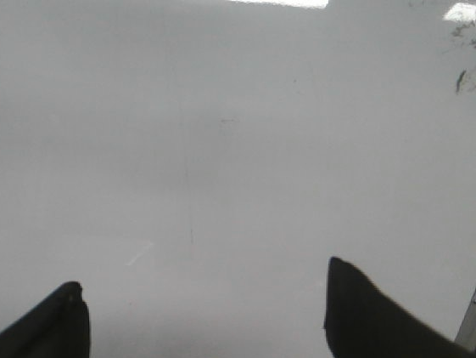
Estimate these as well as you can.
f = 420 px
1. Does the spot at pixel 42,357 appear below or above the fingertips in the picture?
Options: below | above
below
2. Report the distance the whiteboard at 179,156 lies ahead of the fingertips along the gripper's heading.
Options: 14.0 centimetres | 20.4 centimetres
20.4 centimetres
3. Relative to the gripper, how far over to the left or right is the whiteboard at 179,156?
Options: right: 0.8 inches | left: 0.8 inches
left: 0.8 inches
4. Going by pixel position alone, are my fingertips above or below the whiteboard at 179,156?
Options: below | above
below
